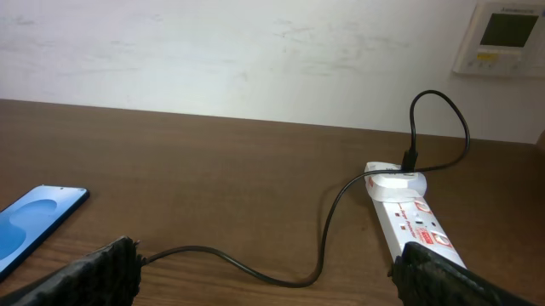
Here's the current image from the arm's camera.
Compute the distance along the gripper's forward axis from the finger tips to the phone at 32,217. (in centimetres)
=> approximately 18.3 centimetres
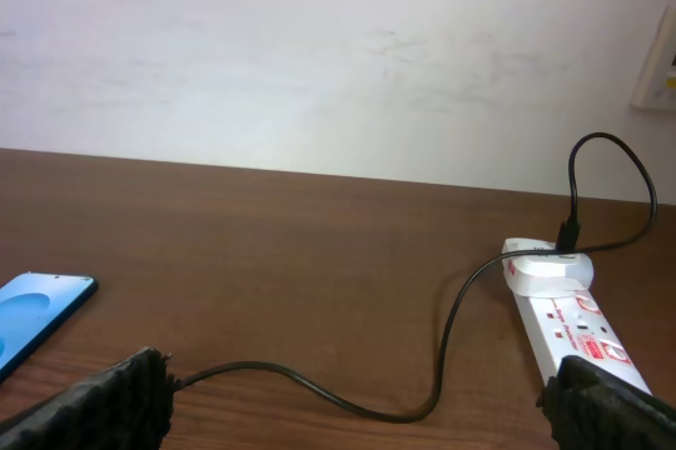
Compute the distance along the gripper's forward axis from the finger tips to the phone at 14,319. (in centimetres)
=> approximately 18.3 centimetres
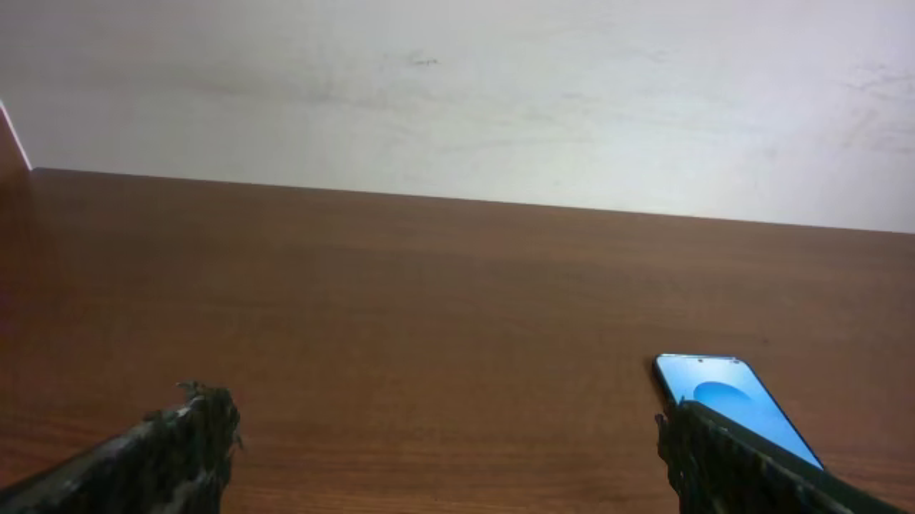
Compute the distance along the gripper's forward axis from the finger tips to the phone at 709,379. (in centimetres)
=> approximately 20.3 centimetres
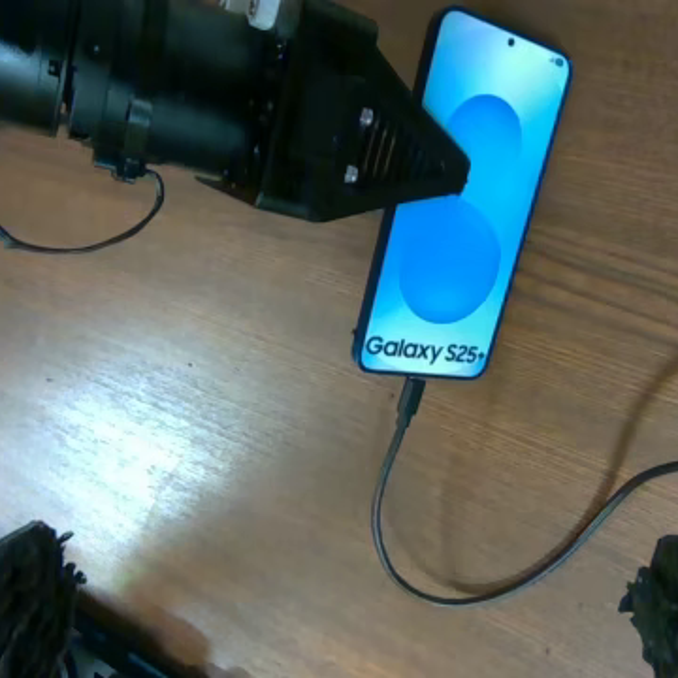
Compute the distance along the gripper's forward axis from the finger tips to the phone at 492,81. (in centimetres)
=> approximately 21.3 centimetres
